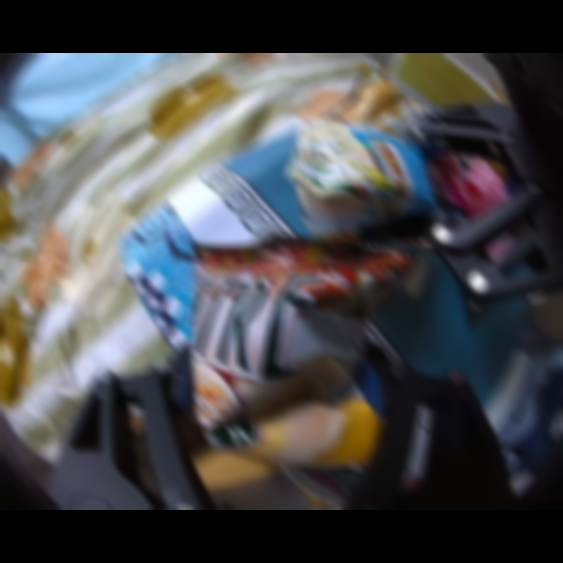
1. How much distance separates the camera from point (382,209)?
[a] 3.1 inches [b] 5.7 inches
[a] 3.1 inches
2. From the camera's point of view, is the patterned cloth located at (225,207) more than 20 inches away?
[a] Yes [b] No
[b] No
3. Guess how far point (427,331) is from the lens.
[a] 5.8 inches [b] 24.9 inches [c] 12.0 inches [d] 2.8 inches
[a] 5.8 inches
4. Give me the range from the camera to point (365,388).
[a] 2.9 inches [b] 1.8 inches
[a] 2.9 inches
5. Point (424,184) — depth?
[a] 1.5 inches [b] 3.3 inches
[b] 3.3 inches
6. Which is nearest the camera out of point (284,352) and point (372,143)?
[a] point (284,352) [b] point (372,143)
[a] point (284,352)
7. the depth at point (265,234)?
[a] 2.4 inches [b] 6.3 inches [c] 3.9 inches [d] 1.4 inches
[b] 6.3 inches
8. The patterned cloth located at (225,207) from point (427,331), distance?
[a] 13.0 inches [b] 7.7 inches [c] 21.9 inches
[b] 7.7 inches
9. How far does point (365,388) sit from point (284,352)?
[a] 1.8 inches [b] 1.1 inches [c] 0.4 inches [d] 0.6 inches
[a] 1.8 inches
